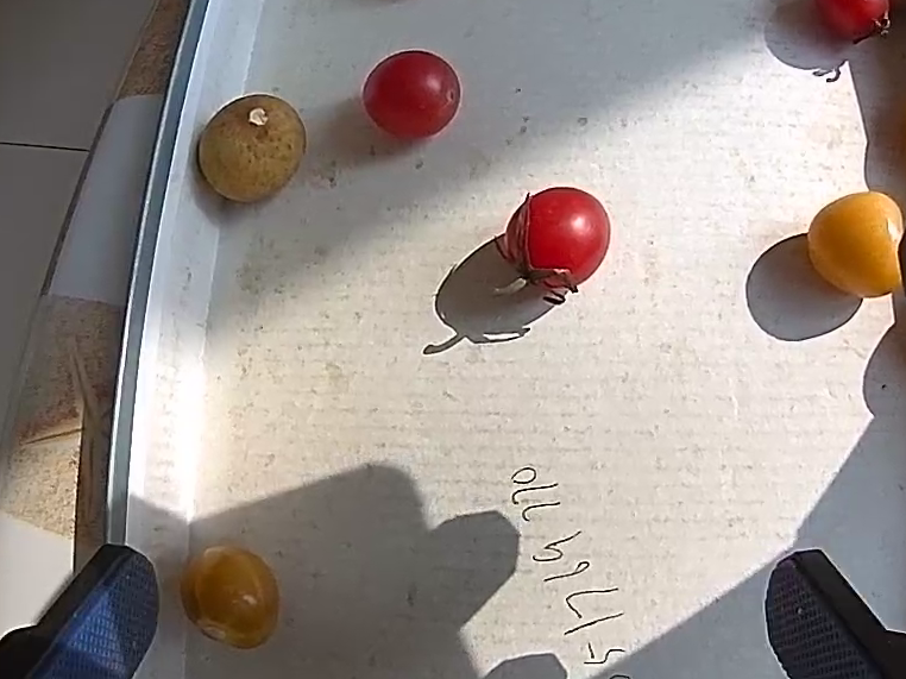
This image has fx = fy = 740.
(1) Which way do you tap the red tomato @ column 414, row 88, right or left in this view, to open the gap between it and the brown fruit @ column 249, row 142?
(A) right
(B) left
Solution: A
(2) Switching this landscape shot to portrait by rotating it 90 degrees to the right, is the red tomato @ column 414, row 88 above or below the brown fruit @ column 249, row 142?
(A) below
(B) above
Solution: A
